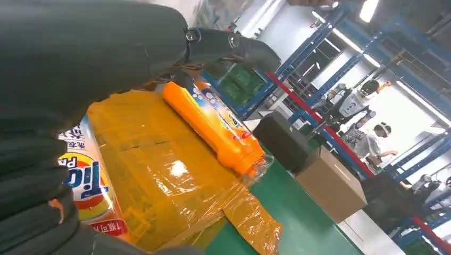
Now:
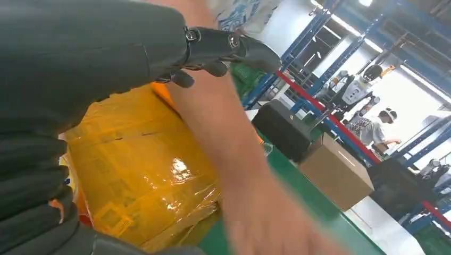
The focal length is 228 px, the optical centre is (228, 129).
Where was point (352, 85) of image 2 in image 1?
[349, 98]
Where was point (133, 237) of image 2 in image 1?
[151, 240]
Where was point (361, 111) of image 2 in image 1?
[357, 124]
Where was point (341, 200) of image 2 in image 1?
[335, 212]
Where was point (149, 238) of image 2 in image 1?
[165, 241]
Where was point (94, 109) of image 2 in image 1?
[113, 118]
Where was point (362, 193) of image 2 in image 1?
[356, 206]
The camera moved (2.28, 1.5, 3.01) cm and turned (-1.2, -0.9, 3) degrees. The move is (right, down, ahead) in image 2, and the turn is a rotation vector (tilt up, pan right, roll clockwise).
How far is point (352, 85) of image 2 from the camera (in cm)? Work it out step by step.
Match in image 1: (349, 98)
Lens distortion: small
With the camera's turn undone = (349, 98) rotated by (1.2, 0.9, -3) degrees = (352, 86)
Shift in y = 86 − 85 = 1 px, too small to triangulate
Estimated depth ≈ 317.9 cm
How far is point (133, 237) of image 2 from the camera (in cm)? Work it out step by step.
Match in image 1: (151, 240)
Lens distortion: small
With the camera's turn undone = (151, 240) rotated by (1.2, 0.9, -3) degrees = (161, 237)
Shift in x = 161 − 133 = 28 px
Pixels from centre = 161 − 228 = -67 px
Depth = (focal length × move right − pixels from centre × move ahead) / shift = (228 × 2.28 − (-67) × 3.01) / 28 = (519.84 − (-201.67)) / 28 = 721.51 / 28 = 25.8 cm
